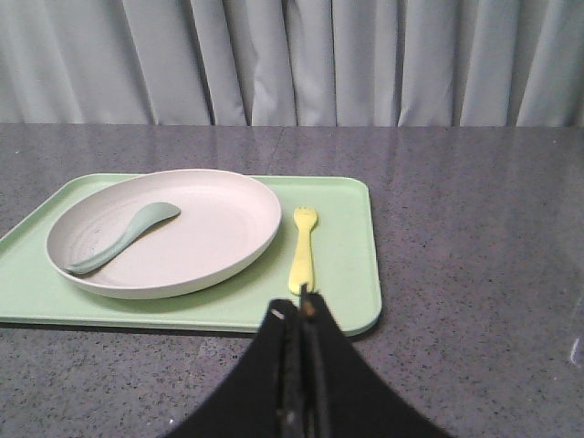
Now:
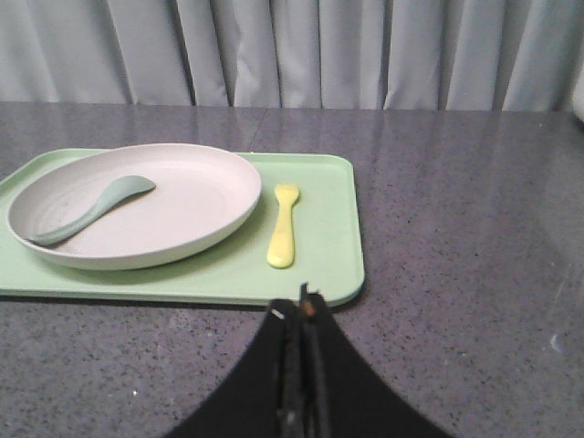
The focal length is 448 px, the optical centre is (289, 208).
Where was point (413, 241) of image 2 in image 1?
[429, 267]
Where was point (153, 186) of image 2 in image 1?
[179, 212]
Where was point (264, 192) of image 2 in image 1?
[283, 217]
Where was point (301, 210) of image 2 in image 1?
[319, 235]
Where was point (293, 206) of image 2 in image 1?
[311, 231]
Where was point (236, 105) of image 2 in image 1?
[254, 124]
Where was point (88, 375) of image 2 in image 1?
[128, 403]
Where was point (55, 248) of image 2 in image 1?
[90, 277]
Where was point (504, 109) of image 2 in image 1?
[518, 125]
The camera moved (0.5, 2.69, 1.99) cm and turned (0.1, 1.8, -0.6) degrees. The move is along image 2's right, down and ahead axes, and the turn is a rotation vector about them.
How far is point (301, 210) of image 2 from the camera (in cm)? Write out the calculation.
Same point in image 1: (319, 235)
Lens distortion: small
Corrected for the turn = (319, 235) rotated by (-0.1, -1.8, 0.6) degrees = (305, 236)
Shift in y = 236 - 210 = 26 px
Pixels from centre = 236 - 208 = 28 px
Depth = (focal length * move down - pixels from centre * move ahead) / shift = (448 * 2.69 - 28 * 1.99) / 26 = (1205.12 - 55.72) / 26 = 1149.4 / 26 = 44.2 cm
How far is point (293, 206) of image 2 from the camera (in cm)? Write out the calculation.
Same point in image 1: (311, 231)
Lens distortion: small
Corrected for the turn = (311, 231) rotated by (-0.1, -1.8, 0.6) degrees = (297, 232)
Shift in y = 232 - 206 = 26 px
Pixels from centre = 232 - 208 = 24 px
Depth = (focal length * move down - pixels from centre * move ahead) / shift = (448 * 2.69 - 24 * 1.99) / 26 = (1205.12 - 47.76) / 26 = 1157.36 / 26 = 44.5 cm
